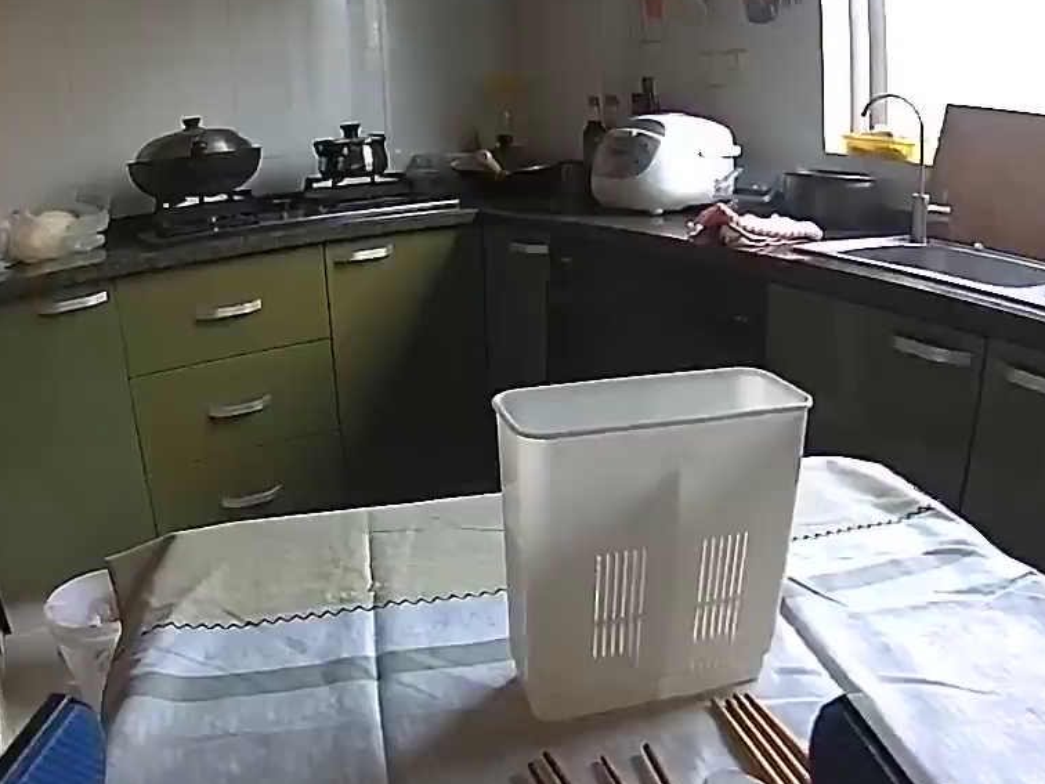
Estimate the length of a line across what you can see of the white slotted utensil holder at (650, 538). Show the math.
Physical span: about 16.9 cm
Opposite edges: (649, 375), (671, 700)
Span in pixels = sqrt((671 - 649)^2 + (700 - 375)^2) = 326 px
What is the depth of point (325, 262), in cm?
185.8
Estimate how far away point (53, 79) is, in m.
1.89
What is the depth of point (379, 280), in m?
1.93
